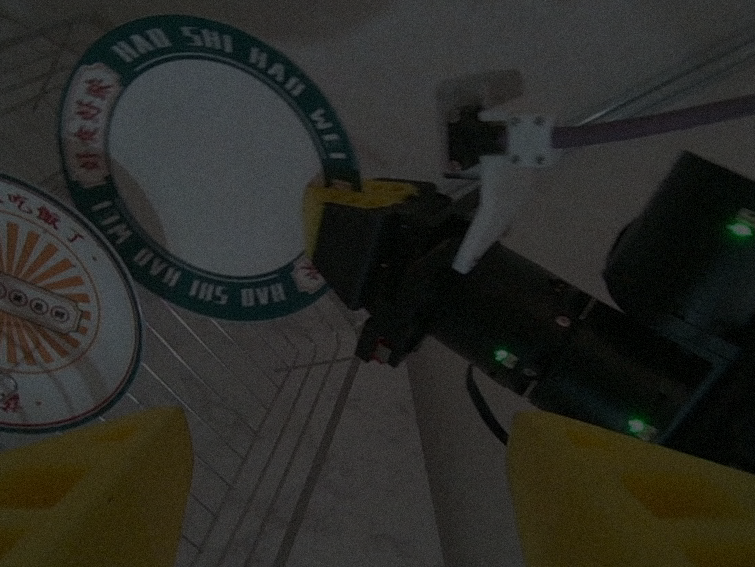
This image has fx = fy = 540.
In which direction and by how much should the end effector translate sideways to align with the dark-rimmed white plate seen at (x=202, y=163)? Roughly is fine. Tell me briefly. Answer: Probably 9 cm left.
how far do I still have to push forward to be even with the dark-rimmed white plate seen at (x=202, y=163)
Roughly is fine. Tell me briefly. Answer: 23 cm.
